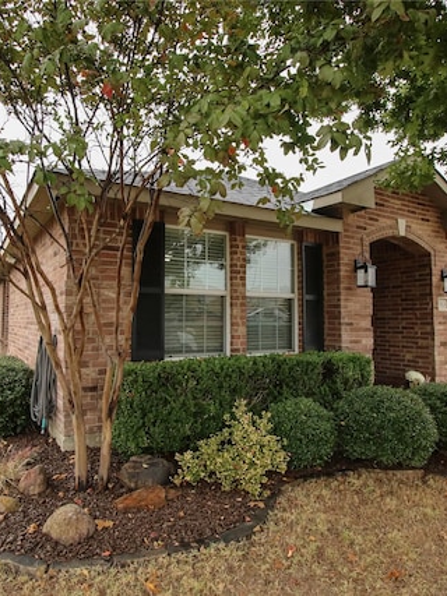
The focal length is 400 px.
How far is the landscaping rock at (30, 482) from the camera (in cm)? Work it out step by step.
Endpoints: (35, 466), (35, 496)
Physical size ≈ 27.1 cm
Size in the image = 496 − 466 = 30 px
Depth = focal length × physical size / size in the image = 400 × 27.1 / 30 = 361.3 cm
